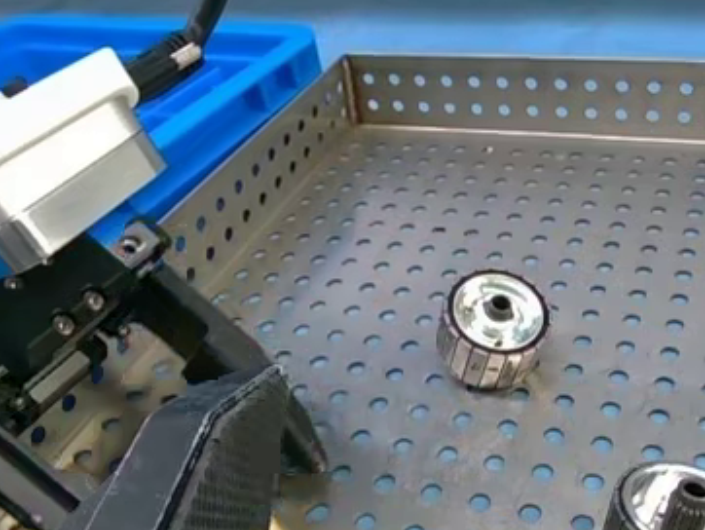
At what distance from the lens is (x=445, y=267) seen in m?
0.309

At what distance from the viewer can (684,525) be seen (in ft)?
0.554

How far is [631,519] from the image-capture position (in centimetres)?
17.6

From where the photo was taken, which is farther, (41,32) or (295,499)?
(41,32)

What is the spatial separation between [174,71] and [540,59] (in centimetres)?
21.5

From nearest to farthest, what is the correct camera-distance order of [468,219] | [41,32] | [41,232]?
[41,232] → [468,219] → [41,32]

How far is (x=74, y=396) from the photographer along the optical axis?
27.0cm

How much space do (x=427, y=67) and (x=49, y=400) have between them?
10.43 inches

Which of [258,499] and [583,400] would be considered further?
[583,400]

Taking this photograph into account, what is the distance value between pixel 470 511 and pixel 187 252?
15.6 cm

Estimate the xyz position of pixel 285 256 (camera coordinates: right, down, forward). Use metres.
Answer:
(-0.029, -0.003, 0.337)

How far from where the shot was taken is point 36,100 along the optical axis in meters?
0.157

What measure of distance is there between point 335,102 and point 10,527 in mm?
256

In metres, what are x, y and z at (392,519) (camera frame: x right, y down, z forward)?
(0.011, 0.073, 0.214)

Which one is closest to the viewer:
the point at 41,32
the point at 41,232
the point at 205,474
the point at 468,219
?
the point at 205,474

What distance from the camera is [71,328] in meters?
0.214

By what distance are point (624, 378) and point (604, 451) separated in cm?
3.2

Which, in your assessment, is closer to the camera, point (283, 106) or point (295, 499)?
point (295, 499)

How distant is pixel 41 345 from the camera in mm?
205

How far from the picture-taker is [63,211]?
0.516 feet

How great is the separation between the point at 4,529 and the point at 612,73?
315 millimetres

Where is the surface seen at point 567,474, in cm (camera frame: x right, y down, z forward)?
(6.2, 6.1, 21.6)

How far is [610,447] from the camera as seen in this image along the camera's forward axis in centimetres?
22.3
